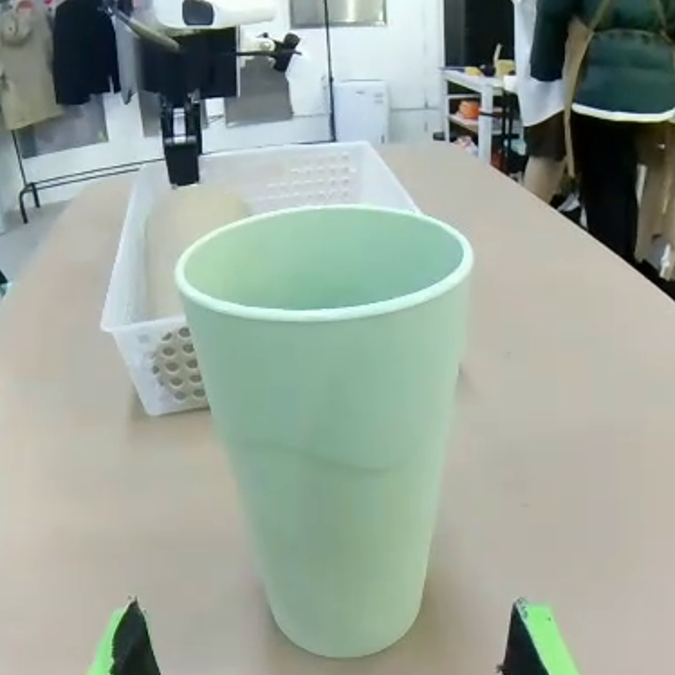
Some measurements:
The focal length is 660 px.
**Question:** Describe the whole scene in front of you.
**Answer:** A pale green cup stands upright on a light brown tabletop, with the green and black tips of your gripper at the bottom edge of the view. Behind the cup is a white plastic basket with holes in its sides and a beige item inside. Farther back there are hanging clothes, a white shelf and someone or something dressed in a dark green garment.

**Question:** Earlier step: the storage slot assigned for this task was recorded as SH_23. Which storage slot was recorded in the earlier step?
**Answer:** Slot SH_23

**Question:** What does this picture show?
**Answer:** It shows a pale green cup on a light brown table in front of a white plastic basket, with clothes hanging in the background.

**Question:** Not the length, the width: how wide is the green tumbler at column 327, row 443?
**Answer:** about 7.4 centimeters

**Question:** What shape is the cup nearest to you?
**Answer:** It is a tall, round cup that narrows toward the base.

